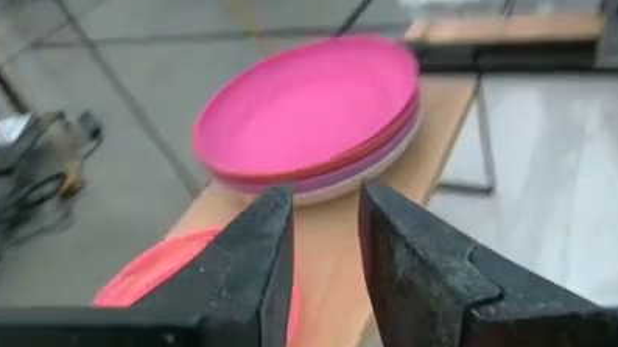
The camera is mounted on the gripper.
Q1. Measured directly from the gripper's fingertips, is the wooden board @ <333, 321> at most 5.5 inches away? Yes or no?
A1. no

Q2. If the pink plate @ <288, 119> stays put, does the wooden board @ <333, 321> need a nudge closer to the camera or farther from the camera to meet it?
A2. farther

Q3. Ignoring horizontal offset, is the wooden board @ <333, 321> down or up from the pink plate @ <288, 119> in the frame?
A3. down

